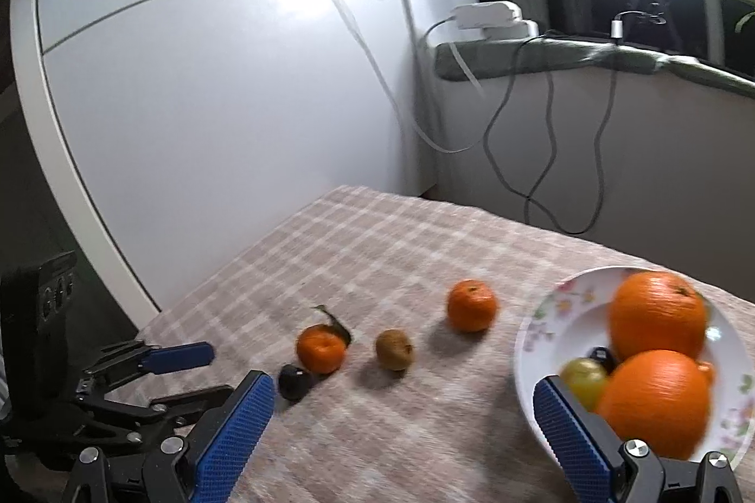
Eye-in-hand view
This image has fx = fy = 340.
**Question:** Measuring how far the green fruit @ 584,375 is from the dark plum, with the tape's end hooked on the green fruit @ 584,375, which way does the tape run across the photo: left or right? Answer in JSON.
**Answer:** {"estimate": "left"}

**Question:** In the camera image, is it false that the green fruit @ 584,375 isn't on the dark plum's right? Answer in JSON.
**Answer:** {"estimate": "yes"}

**Question:** With depth measured from the camera, does `depth(the leaf) < depth(the green fruit @ 584,375)` hold? Answer in JSON.
**Answer:** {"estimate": "no"}

**Question:** Does a rightward nudge carry the white fridge @ 209,103 toward the centre or away from the centre of the image? Answer in JSON.
**Answer:** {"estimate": "toward the centre"}

